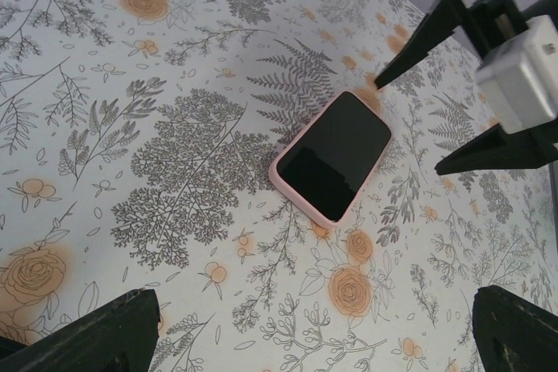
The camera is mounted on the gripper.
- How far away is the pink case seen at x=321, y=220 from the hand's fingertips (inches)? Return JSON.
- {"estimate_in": 7.0}
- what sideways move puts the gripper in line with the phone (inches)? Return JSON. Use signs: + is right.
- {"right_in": 0.4}
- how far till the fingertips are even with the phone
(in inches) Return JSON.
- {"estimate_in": 7.8}
